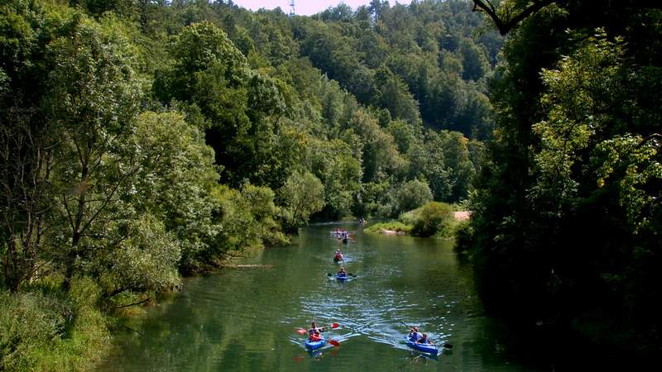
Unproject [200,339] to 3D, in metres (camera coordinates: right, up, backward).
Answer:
(-4.67, -5.50, -20.02)

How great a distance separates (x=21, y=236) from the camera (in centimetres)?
1708

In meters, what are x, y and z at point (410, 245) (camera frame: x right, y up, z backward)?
(7.23, -5.41, -51.16)

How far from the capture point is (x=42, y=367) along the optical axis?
13.7 metres

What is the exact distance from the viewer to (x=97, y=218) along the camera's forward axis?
1795cm

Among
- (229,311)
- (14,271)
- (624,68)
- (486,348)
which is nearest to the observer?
(624,68)

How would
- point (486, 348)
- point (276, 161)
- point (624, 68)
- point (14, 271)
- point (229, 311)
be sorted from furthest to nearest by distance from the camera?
1. point (276, 161)
2. point (229, 311)
3. point (486, 348)
4. point (14, 271)
5. point (624, 68)

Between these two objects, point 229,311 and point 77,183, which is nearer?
point 77,183

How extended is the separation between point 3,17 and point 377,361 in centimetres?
2241

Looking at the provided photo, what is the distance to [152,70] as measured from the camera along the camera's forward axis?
47625 millimetres

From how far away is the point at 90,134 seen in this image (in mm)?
17219

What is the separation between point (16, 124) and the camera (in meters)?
16.6

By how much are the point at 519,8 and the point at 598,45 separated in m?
4.68

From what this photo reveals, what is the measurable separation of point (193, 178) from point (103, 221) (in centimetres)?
1124

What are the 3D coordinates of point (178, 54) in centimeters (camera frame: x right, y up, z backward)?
(-1235, 1061, -4522)

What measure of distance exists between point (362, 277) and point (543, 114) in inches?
602

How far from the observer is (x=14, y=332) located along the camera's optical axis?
13094 millimetres

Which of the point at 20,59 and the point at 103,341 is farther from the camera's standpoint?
the point at 20,59

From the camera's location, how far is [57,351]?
14.7 meters

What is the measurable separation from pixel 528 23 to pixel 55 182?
19160 millimetres

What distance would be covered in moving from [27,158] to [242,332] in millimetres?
9576

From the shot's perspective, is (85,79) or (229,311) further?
(229,311)

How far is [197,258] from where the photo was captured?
32344 mm
